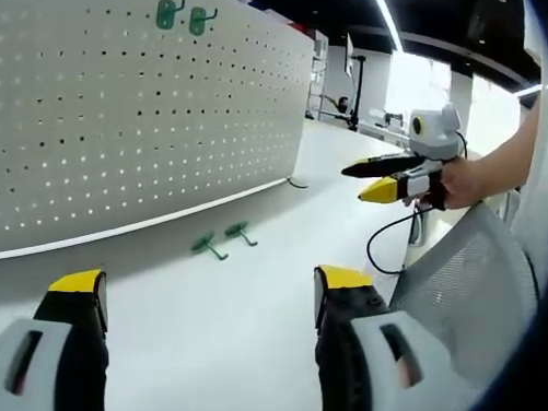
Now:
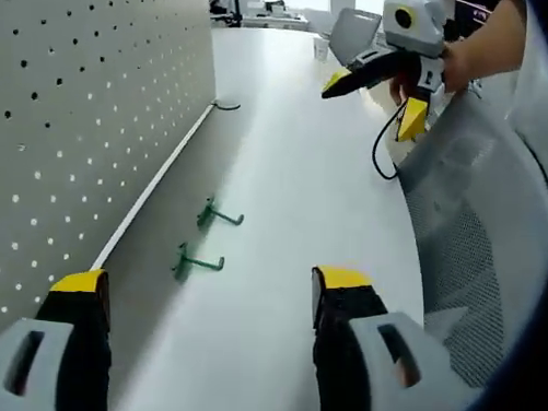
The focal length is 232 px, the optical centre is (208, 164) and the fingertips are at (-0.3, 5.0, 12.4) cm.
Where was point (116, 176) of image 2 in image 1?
[182, 183]
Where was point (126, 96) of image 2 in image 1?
[212, 140]
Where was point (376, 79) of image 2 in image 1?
[392, 175]
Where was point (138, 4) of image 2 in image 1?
[248, 86]
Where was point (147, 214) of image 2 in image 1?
[193, 217]
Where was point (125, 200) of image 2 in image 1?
[180, 201]
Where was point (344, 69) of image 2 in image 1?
[365, 159]
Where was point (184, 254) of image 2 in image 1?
[207, 241]
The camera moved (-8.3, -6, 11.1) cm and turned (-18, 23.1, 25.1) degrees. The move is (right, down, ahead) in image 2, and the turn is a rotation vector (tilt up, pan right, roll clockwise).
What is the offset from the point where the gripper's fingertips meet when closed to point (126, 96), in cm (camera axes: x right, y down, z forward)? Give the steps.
In image 1: (212, 140)
Lens distortion: too large to triangulate
Depth ≈ 22.4 cm
Right of the camera ≈ -8.6 cm
Down from the camera ≈ -7.1 cm
Offset = (right, down, depth) − fingertips = (-8.6, -7.1, 22.4) − (-0.3, 5.0, 12.4) = (-8.3, -12.1, 10.0) cm
Is that point where the fingertips would close? no
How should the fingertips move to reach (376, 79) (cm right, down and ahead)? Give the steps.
In image 1: (392, 175)
Lens distortion: large, but it has little effect on this depth
With the camera's turn undone = (392, 175) rotated by (18, -23.1, -25.1) degrees = (256, 55)
Shift in x = 256 − 376 = -120 px
Pixels from centre = 256 − 208 = 48 px
Depth = (focal length × move right − pixels from centre × move ahead) ÷ shift = (232 × (-8.3) − 48 × 11.1) ÷ (-120) = (-1925.6 − 532.8) ÷ (-120) = -2458.4 ÷ (-120) = 20.5 cm
Right of the camera ≈ 19.8 cm
Down from the camera ≈ -10.0 cm
Offset = (right, down, depth) − fingertips = (19.8, -10.0, 20.5) − (-0.3, 5.0, 12.4) = (20.1, -15.0, 8.1) cm
Is that point where the fingertips would close? no
